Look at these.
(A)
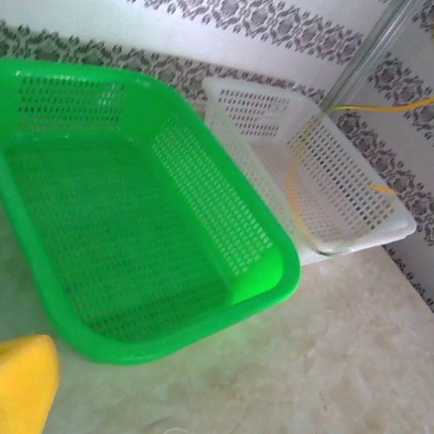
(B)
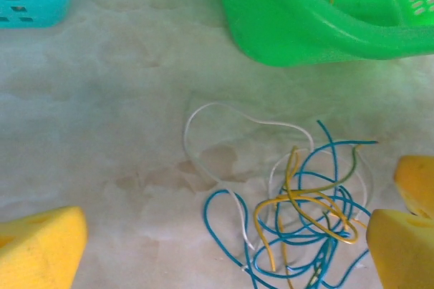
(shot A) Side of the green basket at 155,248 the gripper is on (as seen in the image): right
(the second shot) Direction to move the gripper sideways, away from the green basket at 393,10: left.
